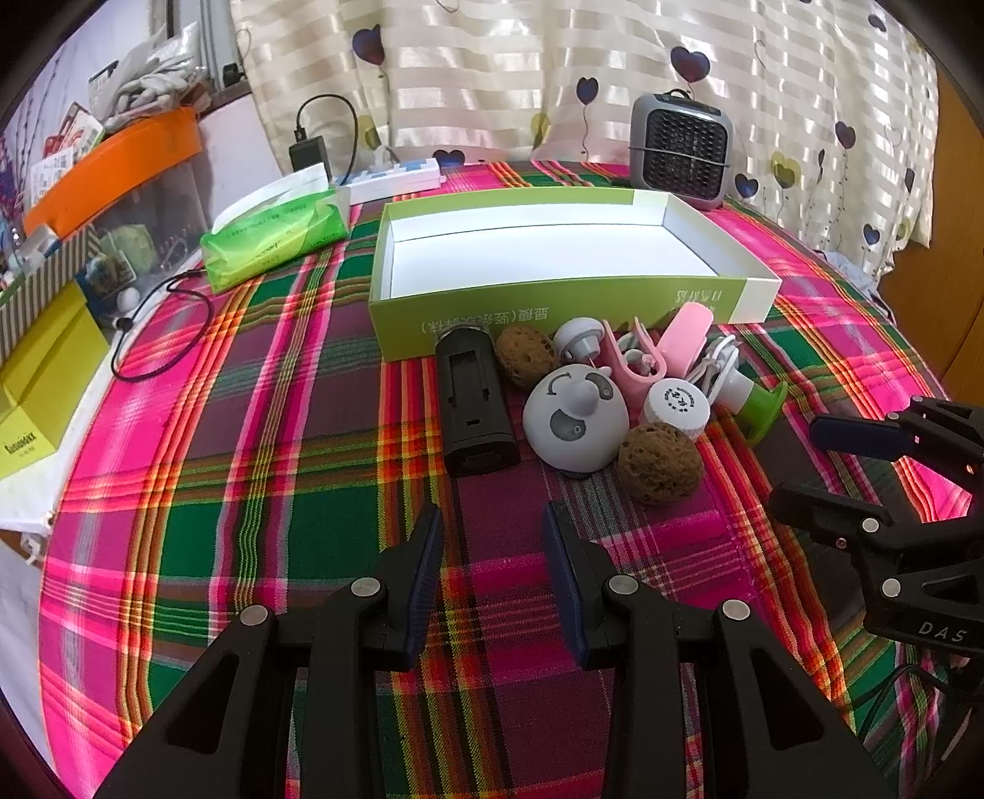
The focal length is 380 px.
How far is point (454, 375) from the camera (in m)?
0.147
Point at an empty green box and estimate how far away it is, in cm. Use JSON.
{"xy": [554, 308], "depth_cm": 17.1}
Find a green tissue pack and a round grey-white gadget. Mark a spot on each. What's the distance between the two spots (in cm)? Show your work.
Green tissue pack: pixel (277, 240), depth ≈ 25.3 cm
Round grey-white gadget: pixel (575, 418), depth ≈ 13.3 cm
Difference in the image plane ≈ 25.5 cm
Depth difference = 25.3 - 13.3 = 12.0 cm
Total distance = √(difference in the image plane² + depth difference²) = √(25.5² + 12.0²) = 28.2 cm
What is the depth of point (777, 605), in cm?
9.7
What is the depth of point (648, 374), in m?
0.153
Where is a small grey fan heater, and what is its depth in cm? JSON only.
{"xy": [680, 151], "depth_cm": 29.8}
